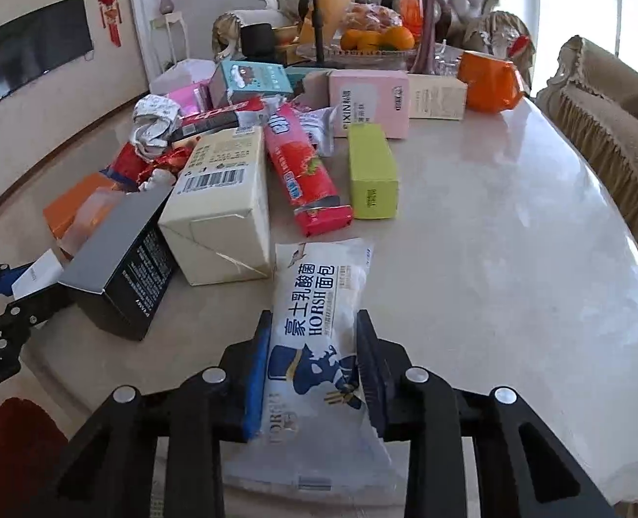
- can see the cream carton: yep
- pink box in frame: yep
- range to the table at (505, 240): 6.5 in
- dist the surface at (131, 24) to the surface at (89, 58): 27.4 in
